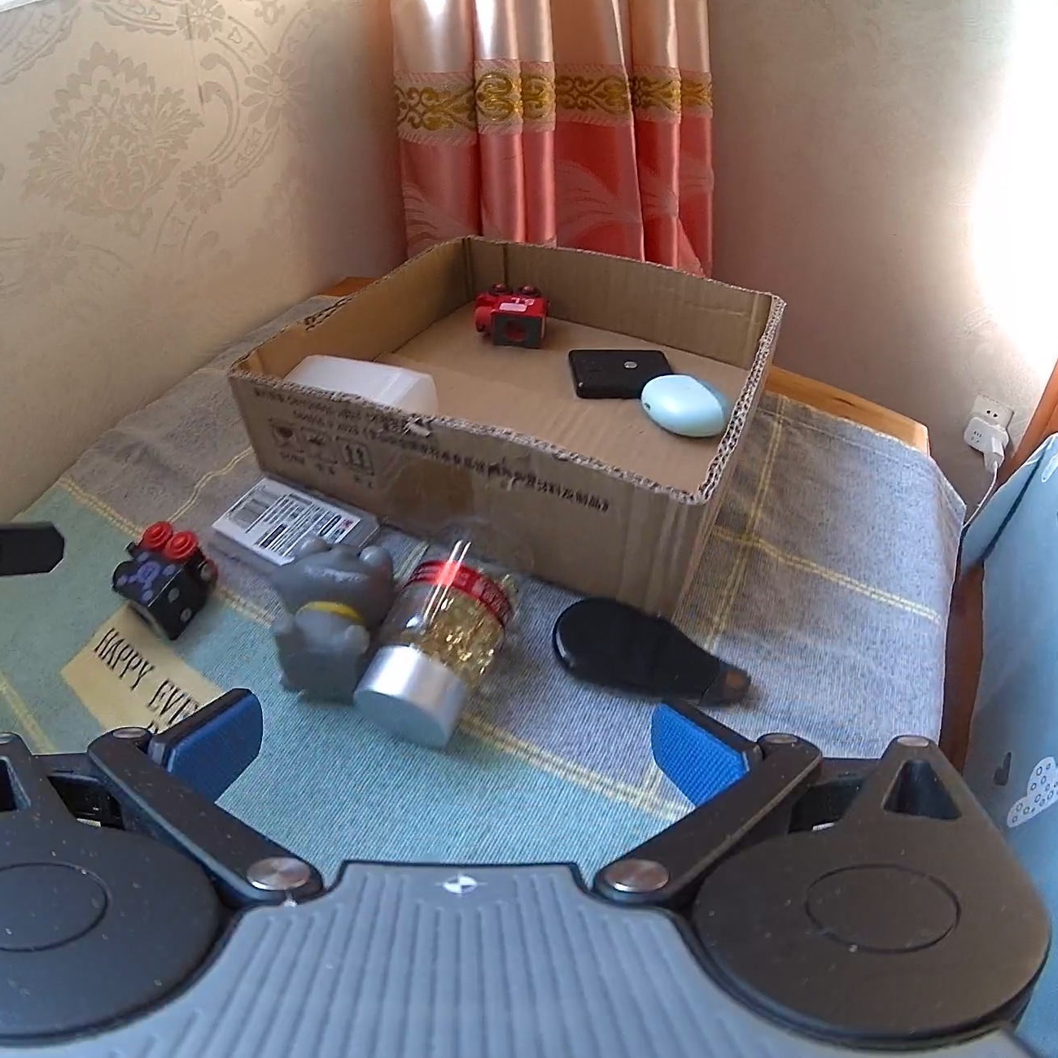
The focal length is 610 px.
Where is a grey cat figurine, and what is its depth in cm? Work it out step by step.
Pixel: (337, 592)
Edges: (316, 697), (337, 545)
Apparent size = √((337 − 316)² + (697 − 545)²) = 153 px
Actual size ≈ 6.4 cm
Distance = focal length × actual size / apparent size = 610 × 6.4 / 153 = 25.5 cm
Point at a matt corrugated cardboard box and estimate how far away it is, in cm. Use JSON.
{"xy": [612, 501], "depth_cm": 22.4}
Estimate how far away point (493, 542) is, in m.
0.255
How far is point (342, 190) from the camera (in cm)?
52.9
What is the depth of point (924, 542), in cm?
28.2
